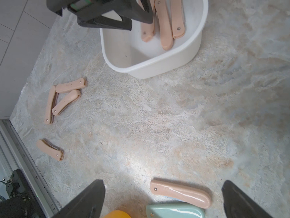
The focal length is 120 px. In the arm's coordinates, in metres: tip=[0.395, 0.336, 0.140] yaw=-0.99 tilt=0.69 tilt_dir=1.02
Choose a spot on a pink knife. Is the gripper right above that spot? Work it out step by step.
Pink knife: at (181, 192)
Where the gripper would land: (185, 156)
Gap right in the picture: about -0.008 m
Gap up in the picture: about -0.051 m
Picture right, in the arm's axes = (cos(yaw), sin(yaw)) = (cos(-0.99), sin(-0.99)) = (0.549, -0.836)
Picture up, in the arm's axes = (-sin(yaw), cos(yaw)) = (0.836, 0.549)
Move = gap right * picture right + gap up * picture up = -0.008 * (0.549, -0.836) + (-0.051) * (0.836, 0.549) = (-0.047, -0.021) m
Target = tip + move = (0.395, 0.336) + (-0.047, -0.021) = (0.348, 0.315) m
Length of the move = sqrt((-0.047)^2 + (-0.021)^2) = 0.051 m
Lined up (within 0.02 m)? 0.051 >= 0.02, so no
